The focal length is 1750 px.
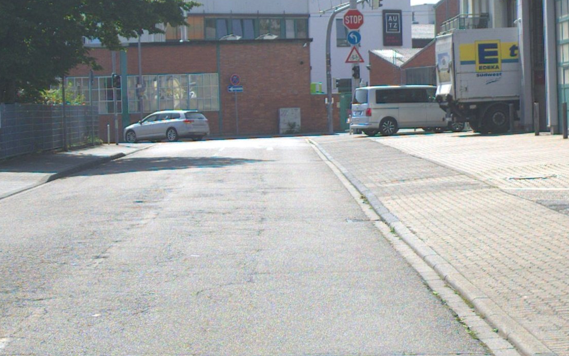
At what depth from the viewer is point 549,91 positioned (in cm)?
5890

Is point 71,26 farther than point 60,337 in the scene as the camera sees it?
Yes

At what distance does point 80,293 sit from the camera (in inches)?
564

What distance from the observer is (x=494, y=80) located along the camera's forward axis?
197 ft

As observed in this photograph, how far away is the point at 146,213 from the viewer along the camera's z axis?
79.8ft

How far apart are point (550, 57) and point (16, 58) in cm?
1938

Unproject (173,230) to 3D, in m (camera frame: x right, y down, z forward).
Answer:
(-1.33, 0.62, 21.00)

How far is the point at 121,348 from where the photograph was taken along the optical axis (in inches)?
437

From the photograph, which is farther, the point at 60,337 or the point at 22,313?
the point at 22,313

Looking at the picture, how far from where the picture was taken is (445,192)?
2633 cm

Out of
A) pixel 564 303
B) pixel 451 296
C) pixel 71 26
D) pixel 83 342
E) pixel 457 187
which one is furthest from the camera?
pixel 71 26

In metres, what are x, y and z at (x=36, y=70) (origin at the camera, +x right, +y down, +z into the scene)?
(-6.95, -2.99, 49.18)

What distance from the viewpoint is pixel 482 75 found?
60098mm

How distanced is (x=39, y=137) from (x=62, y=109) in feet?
18.2

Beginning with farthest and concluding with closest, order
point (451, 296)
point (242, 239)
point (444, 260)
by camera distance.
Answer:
point (242, 239) → point (444, 260) → point (451, 296)

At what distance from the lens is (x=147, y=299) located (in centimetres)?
1397

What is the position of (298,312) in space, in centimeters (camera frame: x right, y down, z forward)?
(11, 99, 1297)

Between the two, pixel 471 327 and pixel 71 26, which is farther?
pixel 71 26

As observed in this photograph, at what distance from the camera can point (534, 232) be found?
1825 centimetres

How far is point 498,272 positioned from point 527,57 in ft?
150

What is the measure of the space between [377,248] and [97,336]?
6.96 meters

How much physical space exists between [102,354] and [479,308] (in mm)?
3418

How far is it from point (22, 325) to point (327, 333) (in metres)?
2.23
